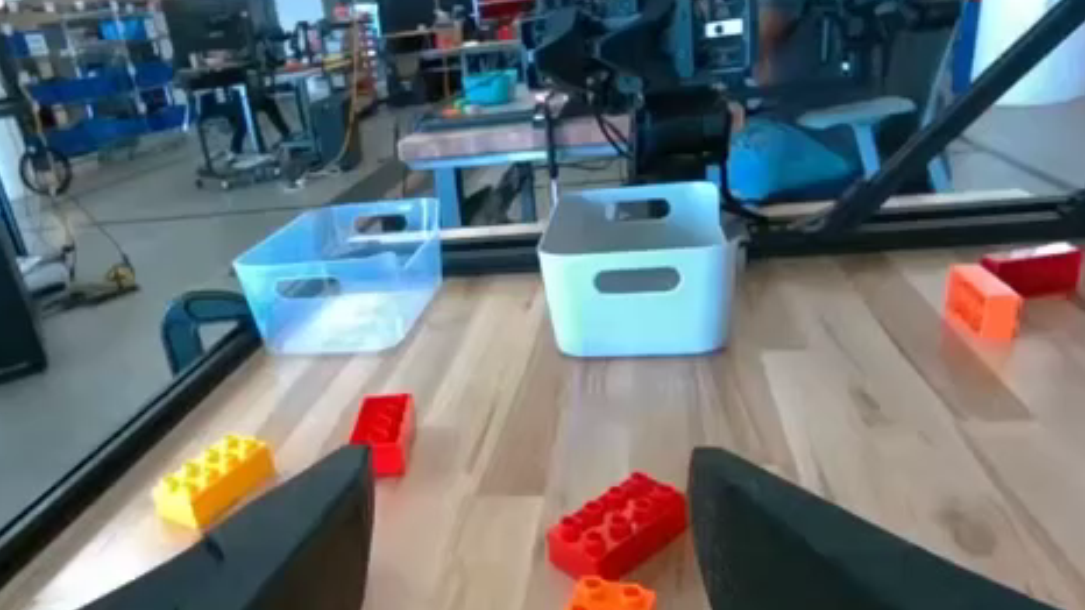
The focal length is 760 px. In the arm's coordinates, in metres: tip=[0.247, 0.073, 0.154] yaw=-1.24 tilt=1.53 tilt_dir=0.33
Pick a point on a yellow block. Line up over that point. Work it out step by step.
Yellow block: at (220, 476)
Spot straight below the gripper: below the picture
Offset right in the picture ≈ -0.178 m
Offset up in the picture ≈ 0.276 m
Picture right, in the arm's axes = (cos(yaw), sin(yaw)) = (cos(-1.24), sin(-1.24)) = (0.325, -0.946)
Picture up, in the arm's axes = (-sin(yaw), cos(yaw)) = (0.946, 0.325)
Move = offset right · picture right + offset up · picture up = -0.178 · (0.325, -0.946) + 0.276 · (0.946, 0.325) = (0.203, 0.258) m
New position = tip + move = (0.247, 0.073) + (0.203, 0.258) = (0.450, 0.331) m
Distance to move = √(0.203² + 0.258²) = 0.328 m
Already lined up (within 0.02 m)? 0.328 ≥ 0.02, so no
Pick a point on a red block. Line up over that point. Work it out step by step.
Red block: at (627, 522)
Spot straight below the gripper: below the picture
Offset right in the picture ≈ 0.037 m
Offset up in the picture ≈ 0.191 m
Picture right, in the arm's axes = (cos(yaw), sin(yaw)) = (cos(-1.24), sin(-1.24)) = (0.325, -0.946)
Picture up, in the arm's axes = (-sin(yaw), cos(yaw)) = (0.946, 0.325)
Move = offset right · picture right + offset up · picture up = 0.037 · (0.325, -0.946) + 0.191 · (0.946, 0.325) = (0.193, 0.027) m
New position = tip + move = (0.247, 0.073) + (0.193, 0.027) = (0.440, 0.100) m
Distance to move = √(0.193² + 0.027²) = 0.195 m
Already lined up (within 0.02 m)? 0.195 ≥ 0.02, so no
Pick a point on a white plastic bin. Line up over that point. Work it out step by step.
White plastic bin: at (639, 273)
Spot straight below the gripper: below the picture
Offset right in the picture ≈ 0.090 m
Offset up in the picture ≈ 0.415 m
Picture right, in the arm's axes = (cos(yaw), sin(yaw)) = (cos(-1.24), sin(-1.24)) = (0.325, -0.946)
Picture up, in the arm's axes = (-sin(yaw), cos(yaw)) = (0.946, 0.325)
Move = offset right · picture right + offset up · picture up = 0.090 · (0.325, -0.946) + 0.415 · (0.946, 0.325) = (0.422, 0.050) m
New position = tip + move = (0.247, 0.073) + (0.422, 0.050) = (0.669, 0.123) m
Distance to move = √(0.422² + 0.050²) = 0.425 m
Already lined up (within 0.02 m)? 0.425 ≥ 0.02, so no
